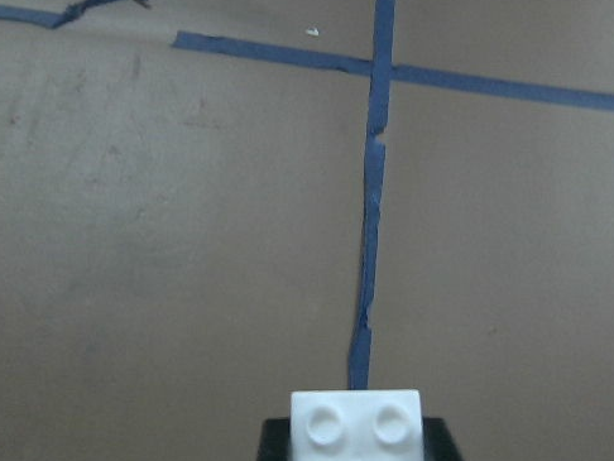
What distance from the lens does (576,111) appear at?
30.2cm

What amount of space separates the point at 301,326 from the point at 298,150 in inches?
3.32

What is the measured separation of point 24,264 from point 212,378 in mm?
95

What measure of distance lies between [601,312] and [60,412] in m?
0.238

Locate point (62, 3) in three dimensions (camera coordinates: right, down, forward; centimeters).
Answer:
(-12.3, -11.5, 29.9)

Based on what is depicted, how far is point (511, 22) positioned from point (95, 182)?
230 mm

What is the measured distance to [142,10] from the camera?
11.87 inches

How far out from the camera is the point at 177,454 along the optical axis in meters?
0.232

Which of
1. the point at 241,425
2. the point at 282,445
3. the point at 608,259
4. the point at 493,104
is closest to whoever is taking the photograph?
the point at 282,445

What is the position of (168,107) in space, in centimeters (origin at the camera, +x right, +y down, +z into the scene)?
(-6.6, -5.9, 28.4)

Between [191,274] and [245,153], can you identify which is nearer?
[191,274]

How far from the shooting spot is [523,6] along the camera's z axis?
0.322 meters

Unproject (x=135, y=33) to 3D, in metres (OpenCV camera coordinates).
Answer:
(-0.086, -0.098, 0.297)

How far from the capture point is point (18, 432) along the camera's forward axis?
230mm

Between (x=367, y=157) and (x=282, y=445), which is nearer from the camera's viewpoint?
(x=282, y=445)

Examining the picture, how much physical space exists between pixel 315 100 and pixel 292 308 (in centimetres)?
10.5

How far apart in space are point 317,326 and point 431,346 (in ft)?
0.165

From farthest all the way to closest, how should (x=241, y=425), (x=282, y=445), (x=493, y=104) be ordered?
(x=493, y=104) → (x=241, y=425) → (x=282, y=445)

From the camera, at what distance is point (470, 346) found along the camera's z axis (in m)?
0.256

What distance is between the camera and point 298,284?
0.851ft

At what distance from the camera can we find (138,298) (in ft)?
0.826

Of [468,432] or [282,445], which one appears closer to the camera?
[282,445]

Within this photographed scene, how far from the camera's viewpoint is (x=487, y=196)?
0.924 ft
